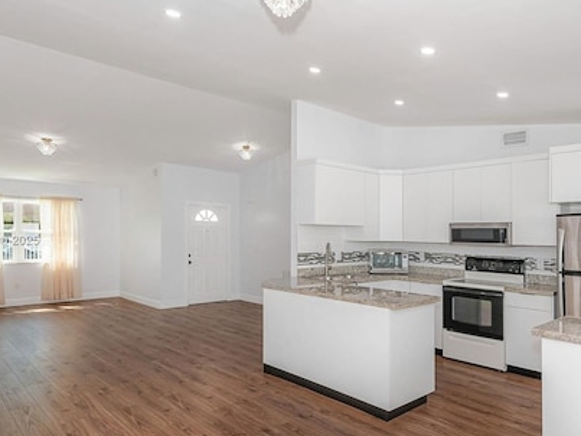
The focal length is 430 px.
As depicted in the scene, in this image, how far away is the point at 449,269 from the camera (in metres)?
5.43

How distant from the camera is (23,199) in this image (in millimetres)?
9081

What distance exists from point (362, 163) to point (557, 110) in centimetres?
234

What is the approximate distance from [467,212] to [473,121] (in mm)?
1170

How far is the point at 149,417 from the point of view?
339cm

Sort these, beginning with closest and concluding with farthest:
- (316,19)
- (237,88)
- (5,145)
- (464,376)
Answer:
(316,19) < (464,376) < (237,88) < (5,145)

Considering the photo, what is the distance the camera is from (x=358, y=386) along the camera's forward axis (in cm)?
344

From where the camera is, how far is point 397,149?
6.05m

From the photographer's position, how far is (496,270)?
486cm

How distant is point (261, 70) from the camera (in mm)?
4039

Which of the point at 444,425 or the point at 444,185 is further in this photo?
the point at 444,185

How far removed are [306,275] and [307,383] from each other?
1.46 meters

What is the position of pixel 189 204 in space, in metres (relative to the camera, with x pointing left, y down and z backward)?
(2.01, -0.26, -8.79)

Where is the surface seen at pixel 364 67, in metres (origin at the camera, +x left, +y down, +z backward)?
(-0.64, -1.28, -3.68)

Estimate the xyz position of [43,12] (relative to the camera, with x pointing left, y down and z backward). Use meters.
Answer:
(1.79, -1.49, -3.32)

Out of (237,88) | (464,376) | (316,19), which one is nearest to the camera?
(316,19)

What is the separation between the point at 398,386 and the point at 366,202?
260 cm

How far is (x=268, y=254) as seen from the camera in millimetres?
8638

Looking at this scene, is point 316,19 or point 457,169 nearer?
point 316,19

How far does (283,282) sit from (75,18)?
9.60 feet

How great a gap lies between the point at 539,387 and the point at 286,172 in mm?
5688

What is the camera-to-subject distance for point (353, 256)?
5725 mm
